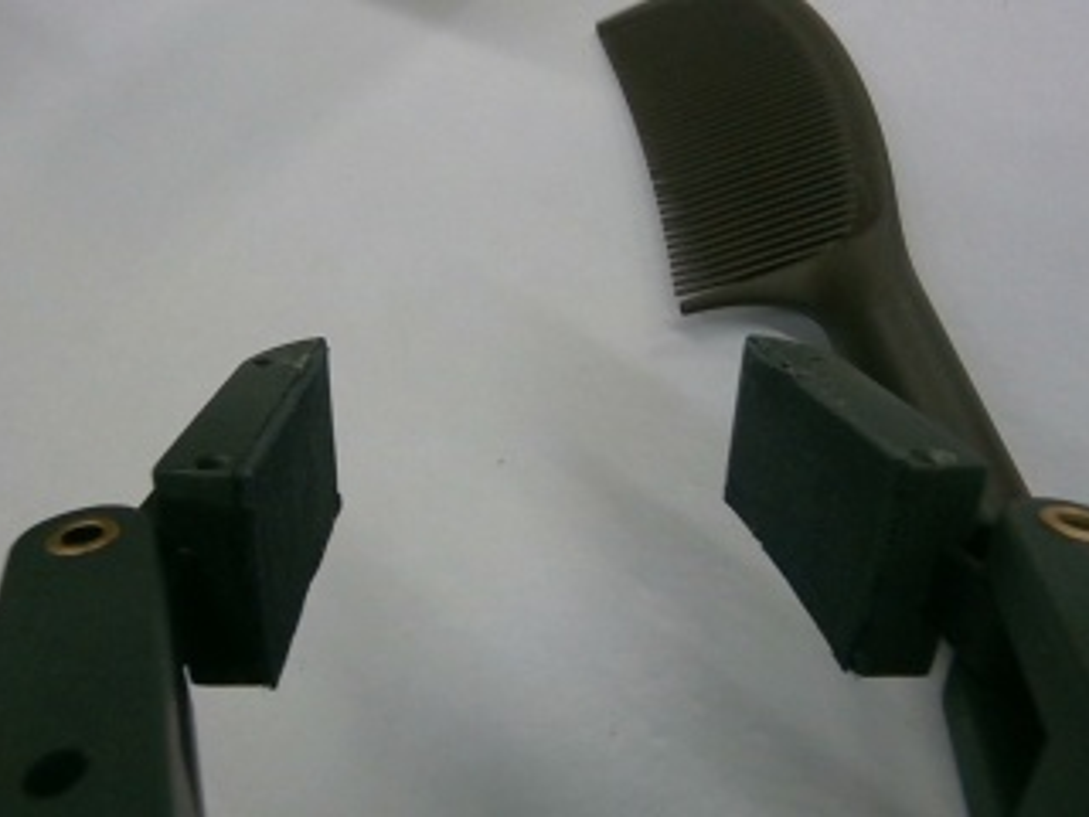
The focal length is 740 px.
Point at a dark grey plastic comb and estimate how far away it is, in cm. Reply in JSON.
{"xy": [760, 137], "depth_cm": 17.3}
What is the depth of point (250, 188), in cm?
22.5
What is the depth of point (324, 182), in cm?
21.7
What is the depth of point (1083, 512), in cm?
7.1
